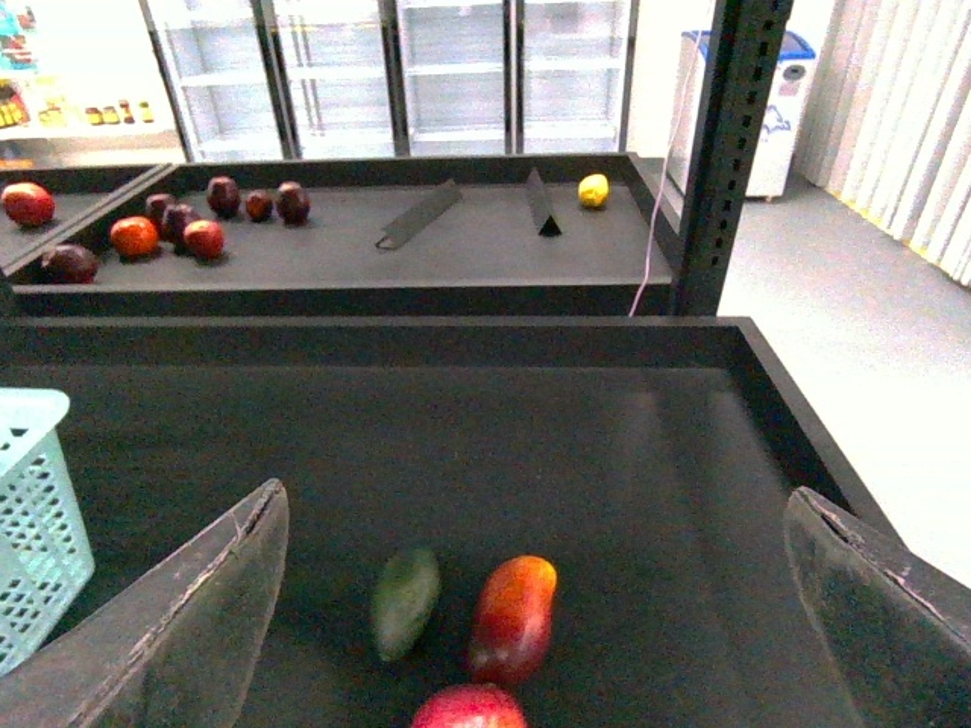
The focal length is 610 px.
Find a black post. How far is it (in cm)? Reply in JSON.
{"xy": [750, 26], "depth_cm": 64.0}
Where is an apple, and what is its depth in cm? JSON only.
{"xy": [28, 203], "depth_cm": 136.3}
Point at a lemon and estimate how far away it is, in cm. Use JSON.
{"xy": [595, 188], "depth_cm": 136.9}
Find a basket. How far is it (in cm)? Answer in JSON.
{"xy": [46, 552], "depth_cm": 52.5}
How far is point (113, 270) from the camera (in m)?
1.162
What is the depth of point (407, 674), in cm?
47.8
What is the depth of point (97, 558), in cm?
58.5
